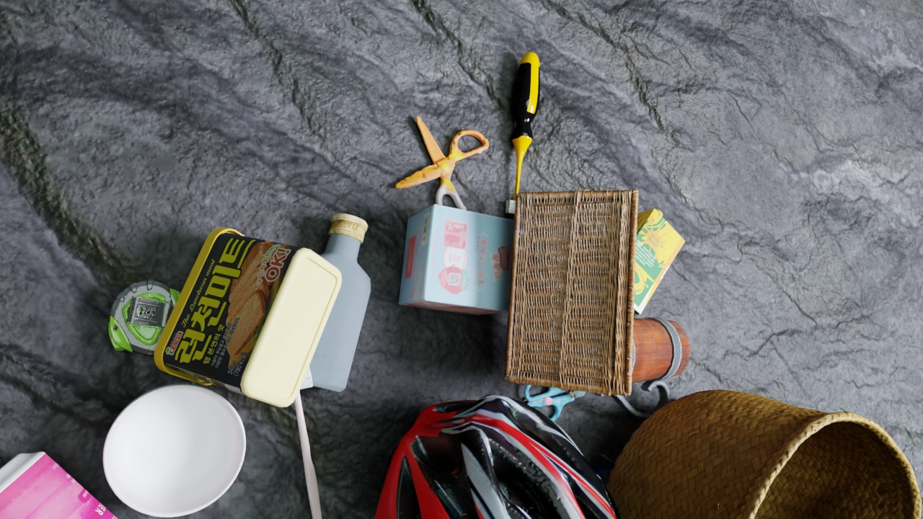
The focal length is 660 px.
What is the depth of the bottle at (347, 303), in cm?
61.9
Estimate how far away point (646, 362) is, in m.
0.70
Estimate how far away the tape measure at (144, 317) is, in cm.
55.8
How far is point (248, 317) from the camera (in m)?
0.52
